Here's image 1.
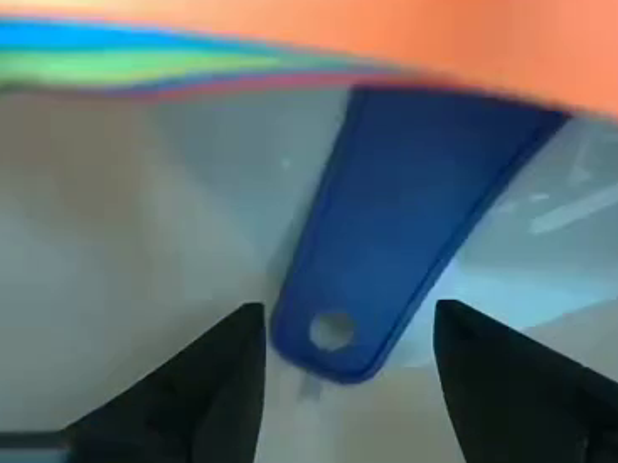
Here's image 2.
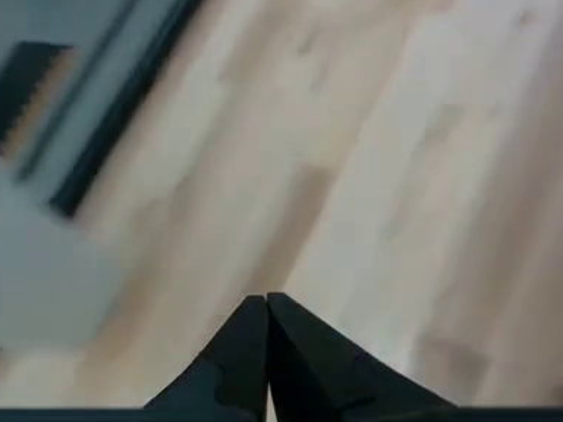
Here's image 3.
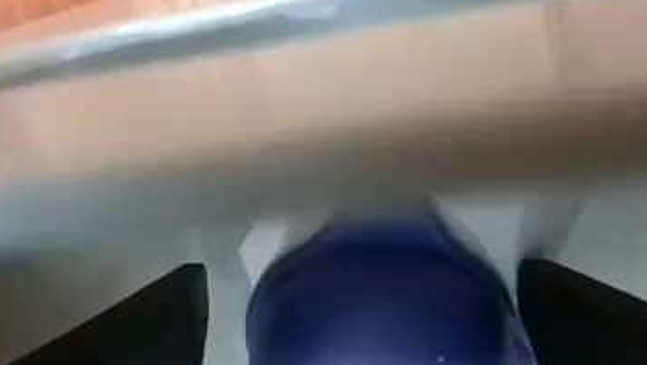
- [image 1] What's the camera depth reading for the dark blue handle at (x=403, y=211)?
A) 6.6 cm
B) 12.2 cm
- B
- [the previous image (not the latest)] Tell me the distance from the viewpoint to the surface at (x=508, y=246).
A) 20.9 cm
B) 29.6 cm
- B
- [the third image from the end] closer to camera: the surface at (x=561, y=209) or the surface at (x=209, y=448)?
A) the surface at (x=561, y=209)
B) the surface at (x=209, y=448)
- B
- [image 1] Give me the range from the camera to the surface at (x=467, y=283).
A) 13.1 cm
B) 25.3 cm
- A
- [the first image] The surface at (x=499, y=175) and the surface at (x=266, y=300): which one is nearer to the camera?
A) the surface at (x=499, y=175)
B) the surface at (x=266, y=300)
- A
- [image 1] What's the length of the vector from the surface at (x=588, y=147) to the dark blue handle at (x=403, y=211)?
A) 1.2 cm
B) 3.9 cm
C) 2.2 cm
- B
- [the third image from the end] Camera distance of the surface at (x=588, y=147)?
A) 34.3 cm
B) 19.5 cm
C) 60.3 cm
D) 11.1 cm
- D
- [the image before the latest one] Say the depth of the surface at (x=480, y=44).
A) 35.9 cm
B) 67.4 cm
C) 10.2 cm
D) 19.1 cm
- A
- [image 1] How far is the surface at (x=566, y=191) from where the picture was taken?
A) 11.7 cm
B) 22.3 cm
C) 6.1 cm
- A
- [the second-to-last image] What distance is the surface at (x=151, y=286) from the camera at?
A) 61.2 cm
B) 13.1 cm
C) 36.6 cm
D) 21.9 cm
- C
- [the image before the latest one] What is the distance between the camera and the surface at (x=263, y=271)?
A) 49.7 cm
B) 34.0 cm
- B
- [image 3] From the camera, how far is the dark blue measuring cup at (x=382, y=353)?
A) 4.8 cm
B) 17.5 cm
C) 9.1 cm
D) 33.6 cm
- C
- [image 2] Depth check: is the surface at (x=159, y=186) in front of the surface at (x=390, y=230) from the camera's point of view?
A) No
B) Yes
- A
